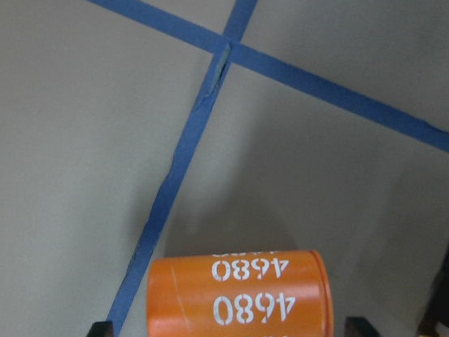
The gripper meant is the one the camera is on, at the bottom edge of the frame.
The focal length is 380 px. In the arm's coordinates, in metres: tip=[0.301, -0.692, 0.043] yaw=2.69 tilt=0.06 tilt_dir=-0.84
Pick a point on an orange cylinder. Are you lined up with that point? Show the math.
Orange cylinder: at (238, 304)
Where the gripper would land: (225, 325)
Gap right in the image ~ 0.005 m
Gap up in the image ~ 0.009 m
Image right, in the arm's axes = (cos(yaw), sin(yaw)) = (cos(2.69), sin(2.69)) = (-0.900, 0.436)
Image up, in the arm's axes = (-sin(yaw), cos(yaw)) = (-0.436, -0.900)
Move = gap right * image right + gap up * image up = 0.005 * (-0.900, 0.436) + 0.009 * (-0.436, -0.900) = (-0.008, -0.006) m
Goal = tip + move = (0.301, -0.692) + (-0.008, -0.006) = (0.293, -0.698) m
Distance to move = sqrt((-0.008)**2 + (-0.006)**2) = 0.010 m
Lined up (within 0.02 m)? 0.010 < 0.02, so yes
